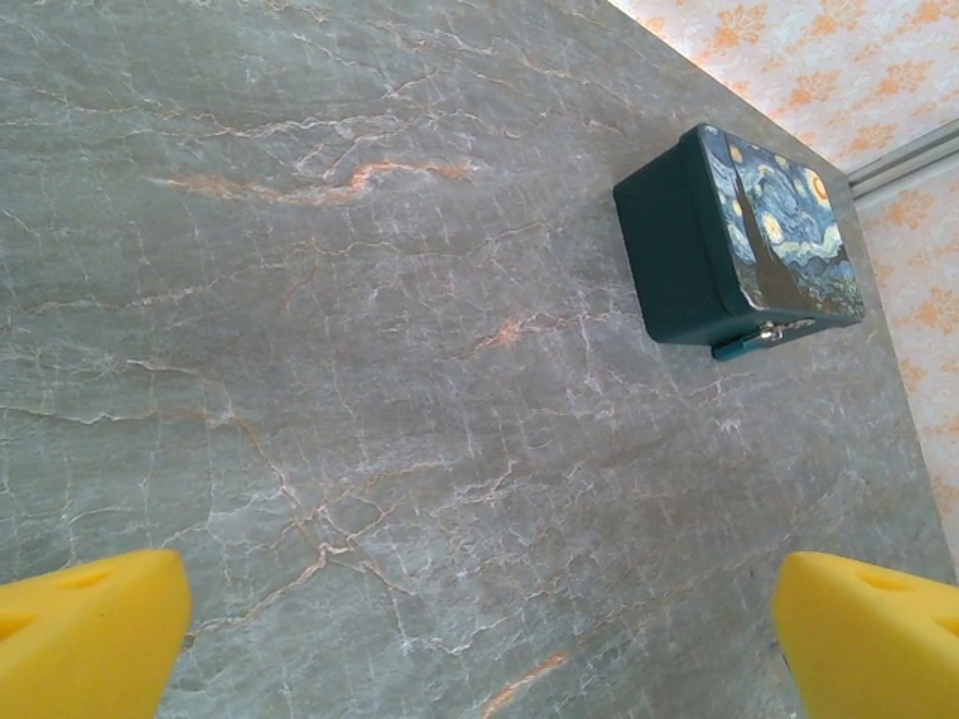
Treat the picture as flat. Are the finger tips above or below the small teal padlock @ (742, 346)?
Below.
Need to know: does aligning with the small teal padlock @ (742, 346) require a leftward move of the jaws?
No.
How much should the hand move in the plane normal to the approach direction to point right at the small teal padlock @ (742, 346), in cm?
18.9 cm right, then 10.4 cm down.
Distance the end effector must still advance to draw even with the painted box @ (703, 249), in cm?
29.1 cm.
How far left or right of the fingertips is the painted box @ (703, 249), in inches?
5.4 in right.
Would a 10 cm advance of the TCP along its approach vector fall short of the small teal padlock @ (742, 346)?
Yes.
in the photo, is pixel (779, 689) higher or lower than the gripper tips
Lower.
